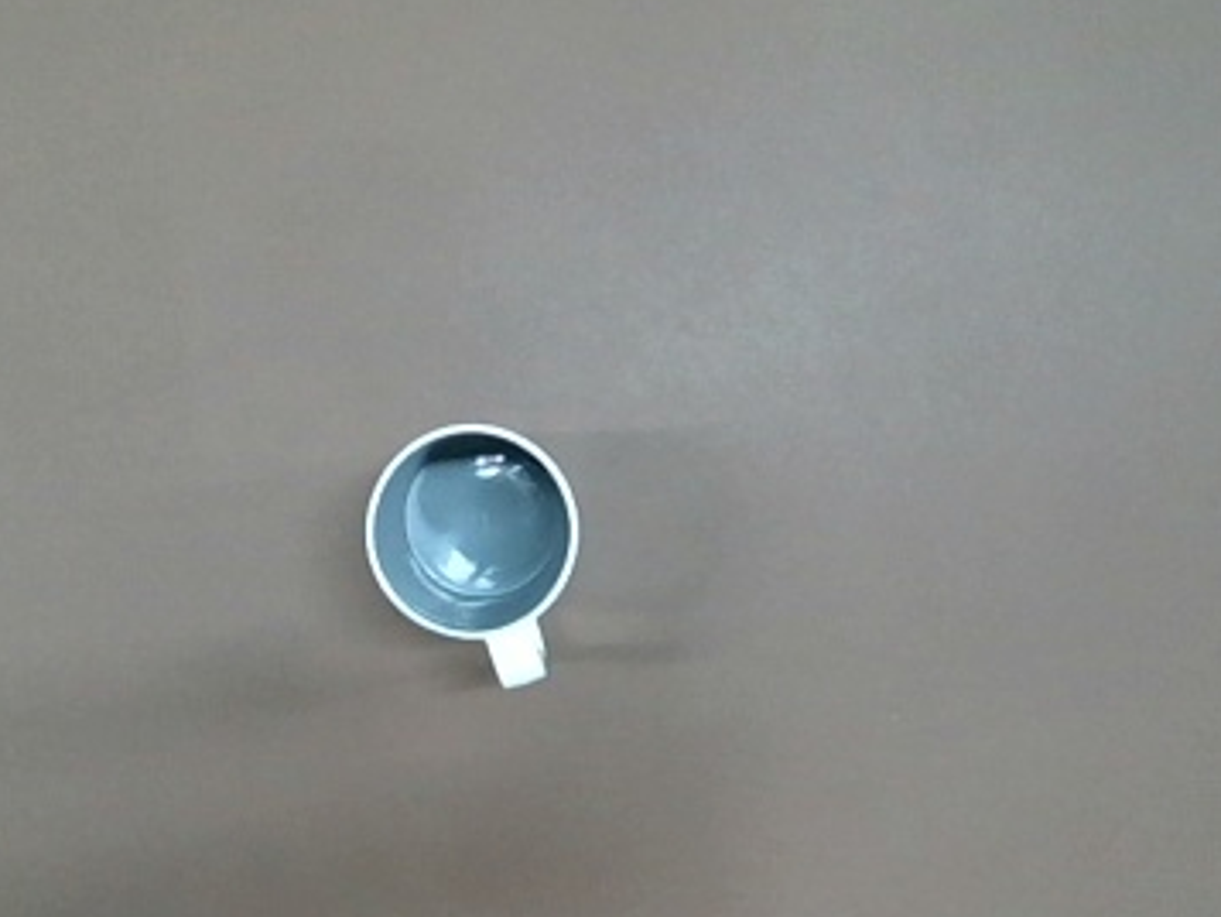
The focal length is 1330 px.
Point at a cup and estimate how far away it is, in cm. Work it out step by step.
Pixel: (470, 514)
Edge pixels: (368, 523), (570, 574)
Apparent size = sqrt((570 - 368)^2 + (574 - 523)^2) = 208 px
Real size: about 8.8 cm
Depth = focal length * real size / apparent size = 1330 * 8.8 / 208 = 56.3 cm
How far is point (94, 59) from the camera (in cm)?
56.9
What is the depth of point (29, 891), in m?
0.63
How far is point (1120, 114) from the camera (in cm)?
57.2
